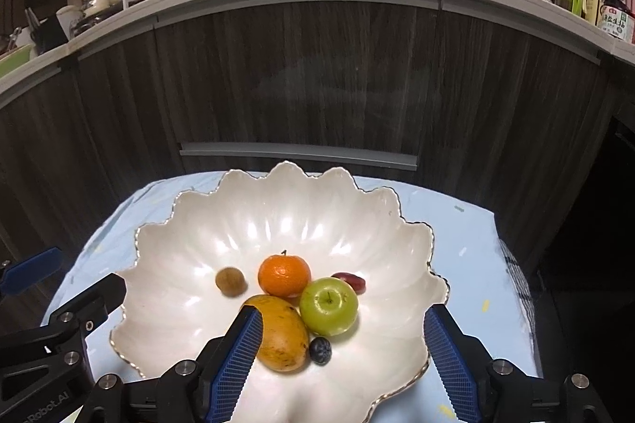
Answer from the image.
Q: If this photo were rotated 90 degrees counterclockwise, would the small brown fruit at <232, 282> be below or above the green apple? Format: JSON
A: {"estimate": "below"}
Q: If you stood behind the lens, would the small brown fruit at <232, 282> be on your right compared to the green apple? Format: JSON
A: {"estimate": "no"}
